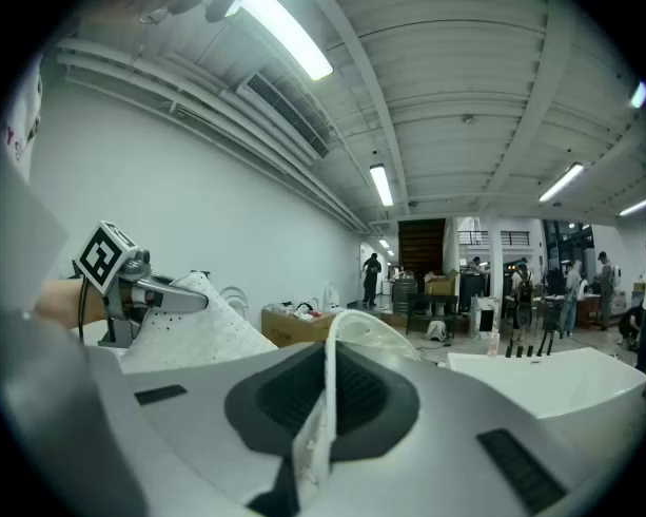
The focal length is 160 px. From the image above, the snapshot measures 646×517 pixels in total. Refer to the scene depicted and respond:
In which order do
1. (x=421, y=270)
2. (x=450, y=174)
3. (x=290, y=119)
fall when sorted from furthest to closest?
(x=421, y=270)
(x=450, y=174)
(x=290, y=119)

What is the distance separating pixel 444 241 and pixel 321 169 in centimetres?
403.2

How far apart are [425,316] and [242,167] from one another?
4203 mm

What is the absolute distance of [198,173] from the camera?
4.341 feet

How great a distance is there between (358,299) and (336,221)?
2.76 meters

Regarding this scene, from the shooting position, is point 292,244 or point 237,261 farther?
point 292,244

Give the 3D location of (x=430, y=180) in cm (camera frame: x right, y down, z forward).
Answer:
(193.9, -143.2, 238.5)

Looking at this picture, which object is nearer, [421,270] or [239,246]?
[239,246]

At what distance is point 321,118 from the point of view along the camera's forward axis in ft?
4.96

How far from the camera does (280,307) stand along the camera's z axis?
2097 millimetres

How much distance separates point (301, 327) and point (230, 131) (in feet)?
7.24

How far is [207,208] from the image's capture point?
144.4cm

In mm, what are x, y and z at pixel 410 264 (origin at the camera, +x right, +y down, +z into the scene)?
(2835, 178, 4727)

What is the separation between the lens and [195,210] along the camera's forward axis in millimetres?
1339

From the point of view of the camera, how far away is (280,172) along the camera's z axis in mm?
2285

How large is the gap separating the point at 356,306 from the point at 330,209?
284.2cm

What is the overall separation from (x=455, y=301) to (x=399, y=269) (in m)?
2.50

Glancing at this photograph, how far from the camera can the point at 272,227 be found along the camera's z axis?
7.248 feet

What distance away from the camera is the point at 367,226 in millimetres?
4518

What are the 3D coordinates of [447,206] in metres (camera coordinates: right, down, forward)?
(2.903, -1.254, 3.041)

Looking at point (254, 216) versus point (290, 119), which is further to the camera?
point (254, 216)

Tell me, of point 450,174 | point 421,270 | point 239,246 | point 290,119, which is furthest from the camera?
point 421,270

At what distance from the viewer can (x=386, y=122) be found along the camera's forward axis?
1.30 metres
